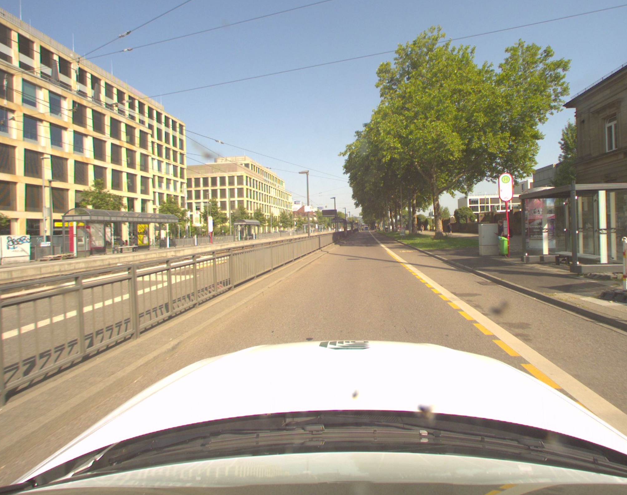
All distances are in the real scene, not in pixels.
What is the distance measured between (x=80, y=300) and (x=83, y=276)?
8.98 metres

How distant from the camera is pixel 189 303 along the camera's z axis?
589 cm

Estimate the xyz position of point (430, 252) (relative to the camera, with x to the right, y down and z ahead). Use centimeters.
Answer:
(688, 30, 1703)

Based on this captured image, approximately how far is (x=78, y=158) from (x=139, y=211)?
12.0 meters

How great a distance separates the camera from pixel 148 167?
5260 cm

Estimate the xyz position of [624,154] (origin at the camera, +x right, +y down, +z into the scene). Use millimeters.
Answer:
(18095, -5269, 15611)

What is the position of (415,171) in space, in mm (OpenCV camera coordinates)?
(11452, -8272, 32034)

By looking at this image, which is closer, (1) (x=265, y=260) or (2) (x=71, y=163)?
(1) (x=265, y=260)

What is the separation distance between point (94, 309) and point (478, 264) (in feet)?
38.0

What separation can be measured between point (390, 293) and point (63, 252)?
20693mm

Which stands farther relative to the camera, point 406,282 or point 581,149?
point 581,149

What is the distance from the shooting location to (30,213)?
3555cm

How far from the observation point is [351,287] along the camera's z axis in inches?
317

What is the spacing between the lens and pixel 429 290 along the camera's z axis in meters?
7.43

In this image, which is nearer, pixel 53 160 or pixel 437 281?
pixel 437 281

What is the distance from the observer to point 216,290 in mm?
6363

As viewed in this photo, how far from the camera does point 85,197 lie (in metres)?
35.2

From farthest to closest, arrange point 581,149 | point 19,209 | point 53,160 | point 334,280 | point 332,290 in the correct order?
point 53,160 > point 19,209 > point 581,149 > point 334,280 > point 332,290

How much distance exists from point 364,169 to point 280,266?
1549 cm

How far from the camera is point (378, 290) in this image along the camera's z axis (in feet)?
25.0

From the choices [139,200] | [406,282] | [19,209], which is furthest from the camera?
[139,200]

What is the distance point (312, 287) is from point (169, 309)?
3644 mm

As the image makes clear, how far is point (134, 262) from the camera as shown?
62.8 ft
